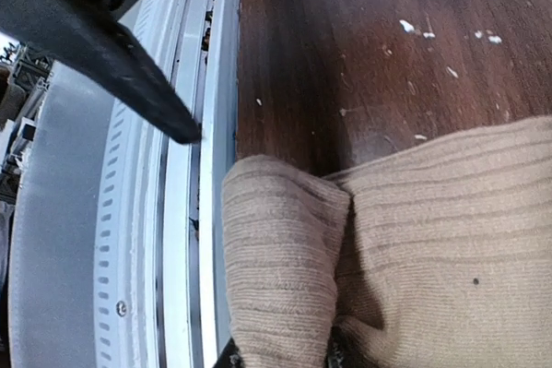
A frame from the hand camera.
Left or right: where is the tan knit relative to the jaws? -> right
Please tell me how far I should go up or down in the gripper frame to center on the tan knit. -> 2.2 cm up
